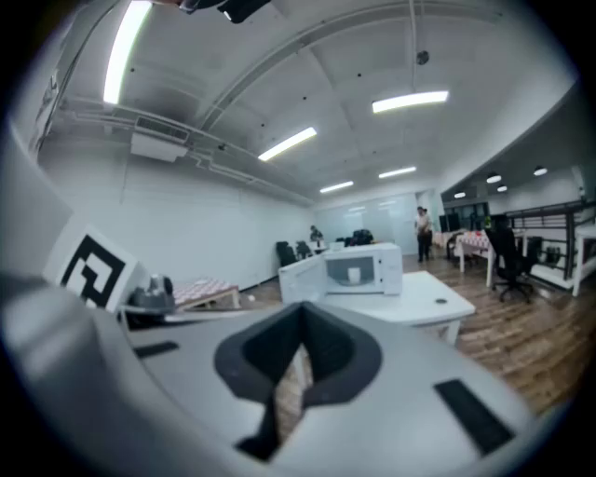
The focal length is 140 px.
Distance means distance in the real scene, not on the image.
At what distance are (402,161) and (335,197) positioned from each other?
122.00 inches

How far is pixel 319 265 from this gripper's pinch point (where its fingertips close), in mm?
689

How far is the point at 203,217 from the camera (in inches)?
108.41

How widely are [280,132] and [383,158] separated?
12.579ft

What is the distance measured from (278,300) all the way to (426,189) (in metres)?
5.90

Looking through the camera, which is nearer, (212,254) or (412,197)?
(212,254)

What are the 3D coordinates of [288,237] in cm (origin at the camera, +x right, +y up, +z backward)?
(-47.5, -7.5, -504.6)

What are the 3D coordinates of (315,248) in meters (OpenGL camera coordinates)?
(0.457, -0.436, -4.573)

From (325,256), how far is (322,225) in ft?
18.50

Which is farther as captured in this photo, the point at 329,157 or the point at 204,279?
the point at 329,157

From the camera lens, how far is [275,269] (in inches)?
167.93

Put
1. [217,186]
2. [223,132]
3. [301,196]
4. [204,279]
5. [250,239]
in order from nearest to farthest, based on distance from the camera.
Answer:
1. [204,279]
2. [223,132]
3. [217,186]
4. [250,239]
5. [301,196]

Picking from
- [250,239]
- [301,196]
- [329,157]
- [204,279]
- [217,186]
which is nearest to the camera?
[204,279]

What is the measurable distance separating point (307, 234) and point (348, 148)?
3.73m

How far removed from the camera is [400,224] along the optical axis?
4512mm

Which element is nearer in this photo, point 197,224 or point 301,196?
point 197,224

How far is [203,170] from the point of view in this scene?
9.330 ft

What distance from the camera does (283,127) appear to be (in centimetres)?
284.6

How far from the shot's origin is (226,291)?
3.942ft

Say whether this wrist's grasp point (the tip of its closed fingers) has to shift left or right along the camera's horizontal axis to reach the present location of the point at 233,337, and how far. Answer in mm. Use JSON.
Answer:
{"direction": "left", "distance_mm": 29}

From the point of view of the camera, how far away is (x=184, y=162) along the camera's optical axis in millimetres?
2453

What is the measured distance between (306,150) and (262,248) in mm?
3293

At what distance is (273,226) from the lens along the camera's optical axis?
4534 millimetres

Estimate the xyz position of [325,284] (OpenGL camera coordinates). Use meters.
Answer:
(0.146, -0.300, -0.813)

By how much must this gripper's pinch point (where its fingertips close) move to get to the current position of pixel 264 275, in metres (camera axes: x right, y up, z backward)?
(-1.047, -1.115, -3.799)

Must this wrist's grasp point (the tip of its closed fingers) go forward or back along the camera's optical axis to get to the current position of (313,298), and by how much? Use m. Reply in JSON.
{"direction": "forward", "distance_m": 0.568}

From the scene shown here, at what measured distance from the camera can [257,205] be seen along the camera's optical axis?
4.13m
